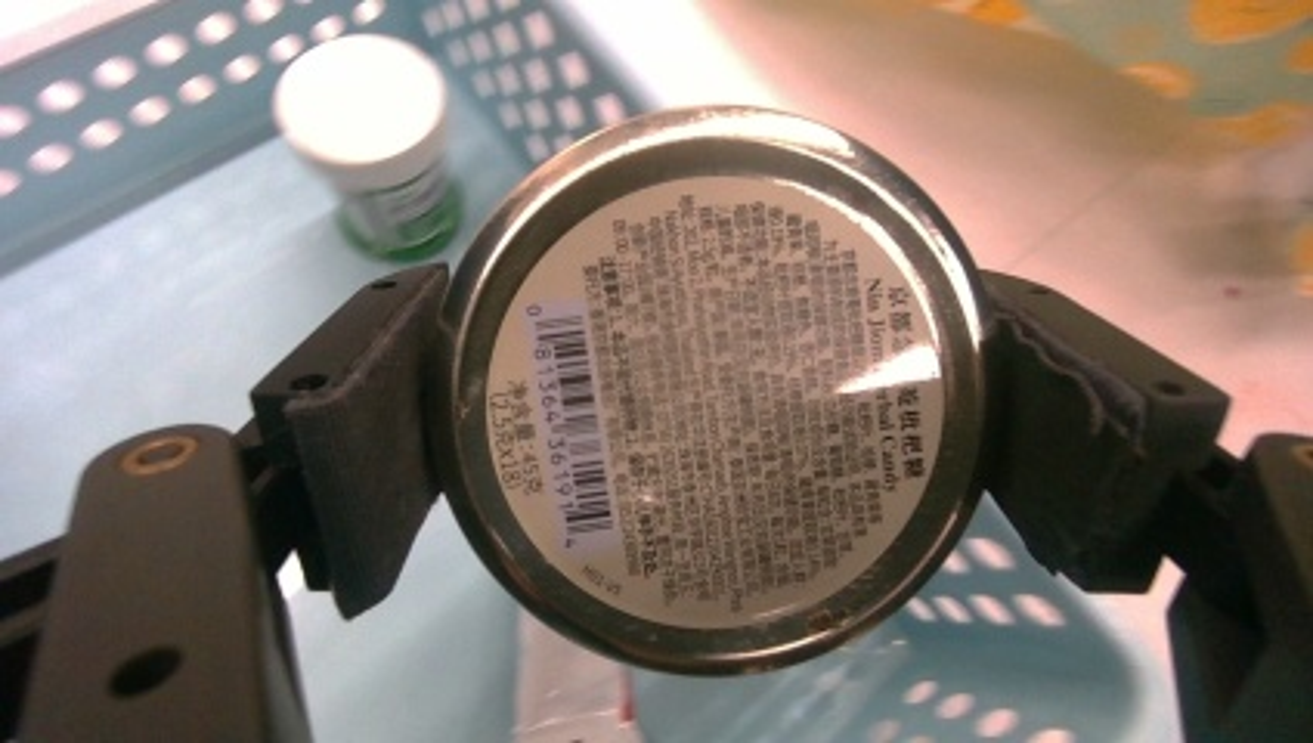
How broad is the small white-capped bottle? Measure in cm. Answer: 3.4 cm
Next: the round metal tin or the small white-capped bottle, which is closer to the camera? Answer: The round metal tin
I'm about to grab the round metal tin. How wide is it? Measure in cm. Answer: 7.0 cm
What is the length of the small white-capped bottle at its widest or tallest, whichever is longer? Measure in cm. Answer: 6.3 cm
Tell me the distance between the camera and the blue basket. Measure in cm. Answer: 20.8 cm
